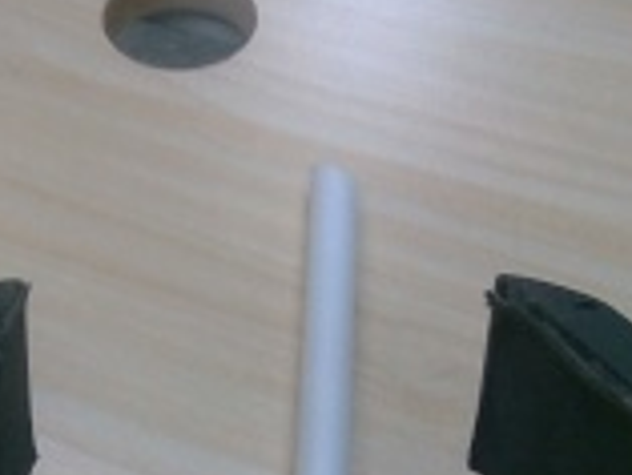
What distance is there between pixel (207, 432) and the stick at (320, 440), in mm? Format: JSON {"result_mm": 26}
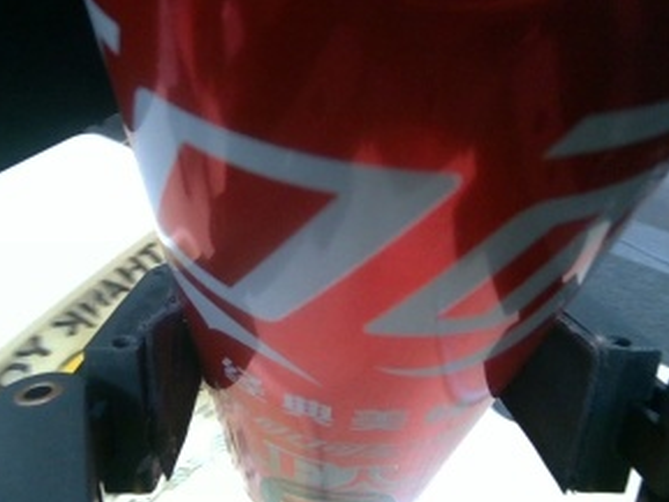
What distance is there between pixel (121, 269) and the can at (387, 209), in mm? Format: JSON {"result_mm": 220}
